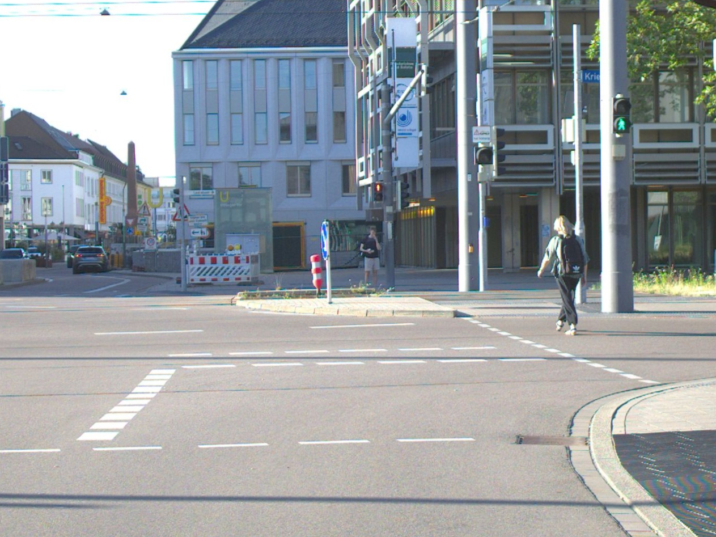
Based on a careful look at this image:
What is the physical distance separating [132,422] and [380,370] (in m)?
5.65

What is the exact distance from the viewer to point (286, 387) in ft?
60.7

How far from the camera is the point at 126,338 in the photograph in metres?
25.1

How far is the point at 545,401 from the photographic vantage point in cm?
1659

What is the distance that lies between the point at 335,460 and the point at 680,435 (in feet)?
9.06

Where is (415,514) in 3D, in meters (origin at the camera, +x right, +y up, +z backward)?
(0.30, -1.28, -10.20)

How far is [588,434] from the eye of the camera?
46.4 ft

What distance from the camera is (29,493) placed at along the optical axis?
36.1 feet

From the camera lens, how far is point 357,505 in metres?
10.5

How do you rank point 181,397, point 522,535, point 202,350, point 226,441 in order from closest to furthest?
point 522,535 → point 226,441 → point 181,397 → point 202,350

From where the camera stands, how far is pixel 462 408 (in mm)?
15898

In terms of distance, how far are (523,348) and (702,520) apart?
43.5 feet

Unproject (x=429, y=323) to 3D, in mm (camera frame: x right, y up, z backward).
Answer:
(1011, -770, -27307)

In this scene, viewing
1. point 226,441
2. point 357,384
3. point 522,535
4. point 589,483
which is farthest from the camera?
point 357,384

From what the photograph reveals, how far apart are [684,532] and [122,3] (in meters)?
28.6

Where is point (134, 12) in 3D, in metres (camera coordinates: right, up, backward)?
(-4.26, 4.84, -37.00)

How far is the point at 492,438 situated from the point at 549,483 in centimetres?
227

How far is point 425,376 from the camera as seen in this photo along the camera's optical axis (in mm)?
19332

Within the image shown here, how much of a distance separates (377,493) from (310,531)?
55.3 inches

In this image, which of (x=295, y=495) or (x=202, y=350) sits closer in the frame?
(x=295, y=495)

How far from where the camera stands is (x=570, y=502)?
35.4ft

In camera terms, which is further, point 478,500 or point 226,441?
point 226,441

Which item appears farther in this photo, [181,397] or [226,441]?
[181,397]
